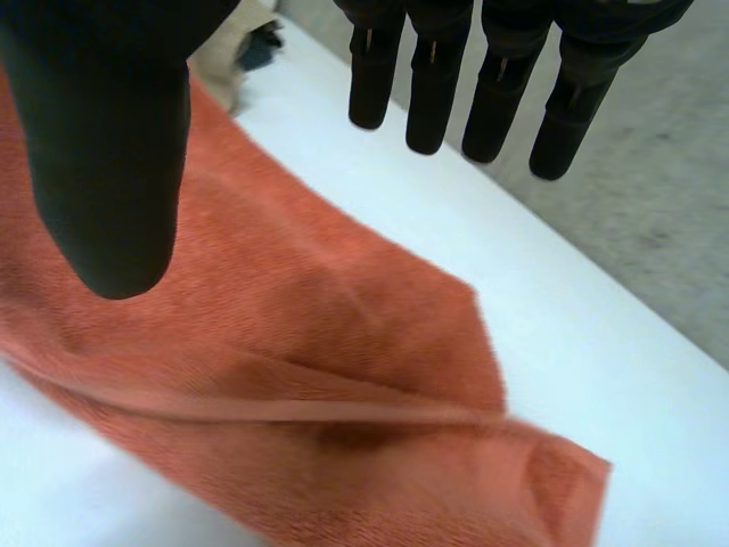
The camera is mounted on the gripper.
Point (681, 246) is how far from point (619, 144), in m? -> I'd say 0.146m.
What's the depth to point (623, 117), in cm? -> Close to 54.8cm.
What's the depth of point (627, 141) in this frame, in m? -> Roughly 0.552m from the viewpoint.
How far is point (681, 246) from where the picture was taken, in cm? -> It's roughly 53.9cm from the lens.
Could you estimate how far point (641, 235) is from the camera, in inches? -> The camera is 22.2in from point (641, 235).
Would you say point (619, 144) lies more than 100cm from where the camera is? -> No
